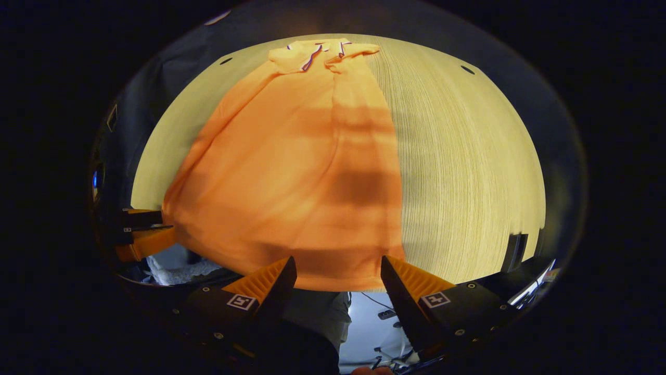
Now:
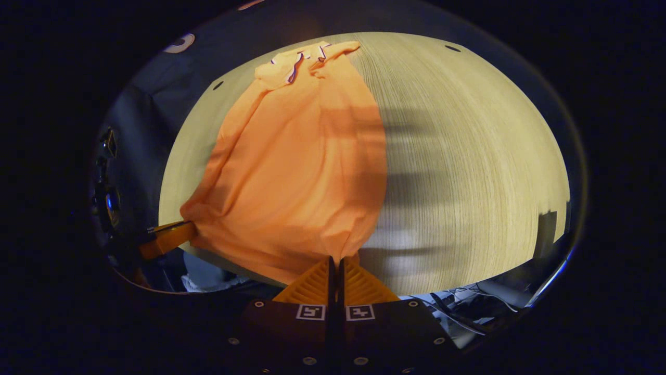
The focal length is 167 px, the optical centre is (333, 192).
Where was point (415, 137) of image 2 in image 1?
[415, 147]
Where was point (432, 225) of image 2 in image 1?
[417, 228]
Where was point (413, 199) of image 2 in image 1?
[404, 202]
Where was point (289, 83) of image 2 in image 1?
[302, 71]
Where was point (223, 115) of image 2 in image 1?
[225, 90]
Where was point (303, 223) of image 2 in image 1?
[294, 211]
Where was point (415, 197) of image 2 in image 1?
[407, 200]
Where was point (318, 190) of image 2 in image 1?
[315, 180]
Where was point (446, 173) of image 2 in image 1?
[436, 184]
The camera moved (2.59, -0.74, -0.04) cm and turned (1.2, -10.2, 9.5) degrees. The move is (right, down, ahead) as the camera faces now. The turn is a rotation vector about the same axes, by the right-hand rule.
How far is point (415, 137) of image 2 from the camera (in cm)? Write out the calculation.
In image 1: (415, 147)
Lens distortion: too large to triangulate
Depth ≈ 16.2 cm
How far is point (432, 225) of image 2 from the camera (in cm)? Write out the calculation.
In image 1: (417, 228)
Lens distortion: too large to triangulate
Depth ≈ 14.0 cm
